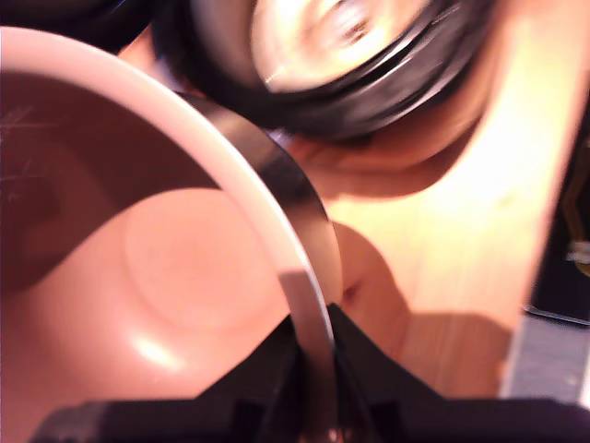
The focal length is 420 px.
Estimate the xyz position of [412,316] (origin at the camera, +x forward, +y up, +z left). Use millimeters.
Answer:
(395, -91, -108)

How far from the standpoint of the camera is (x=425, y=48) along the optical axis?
23.9 cm

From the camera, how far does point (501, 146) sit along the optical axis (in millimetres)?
367

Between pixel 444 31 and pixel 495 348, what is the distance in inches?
10.75

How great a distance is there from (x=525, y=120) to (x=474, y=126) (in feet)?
0.134

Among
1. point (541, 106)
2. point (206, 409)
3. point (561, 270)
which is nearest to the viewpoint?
point (206, 409)

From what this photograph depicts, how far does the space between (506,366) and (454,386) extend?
0.160 ft

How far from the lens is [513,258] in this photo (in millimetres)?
365

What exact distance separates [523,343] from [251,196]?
113.3cm

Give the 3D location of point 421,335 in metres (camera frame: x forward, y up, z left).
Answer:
(0.392, -0.108, -0.116)

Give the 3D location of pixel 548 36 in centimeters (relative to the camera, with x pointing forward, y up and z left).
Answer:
(35.4, 15.5, -21.2)

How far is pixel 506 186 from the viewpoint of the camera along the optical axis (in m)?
0.366

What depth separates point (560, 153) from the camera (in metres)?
0.352

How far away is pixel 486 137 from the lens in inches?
14.62

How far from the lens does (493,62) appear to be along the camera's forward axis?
0.369 meters

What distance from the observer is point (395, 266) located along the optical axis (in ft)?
1.311

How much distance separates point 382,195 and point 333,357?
31.5 centimetres

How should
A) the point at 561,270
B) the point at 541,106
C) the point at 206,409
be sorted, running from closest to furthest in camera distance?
the point at 206,409
the point at 541,106
the point at 561,270

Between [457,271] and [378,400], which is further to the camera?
[457,271]

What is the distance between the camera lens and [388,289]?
15.83 inches

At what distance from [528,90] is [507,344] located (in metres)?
0.220

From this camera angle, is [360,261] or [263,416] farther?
[360,261]
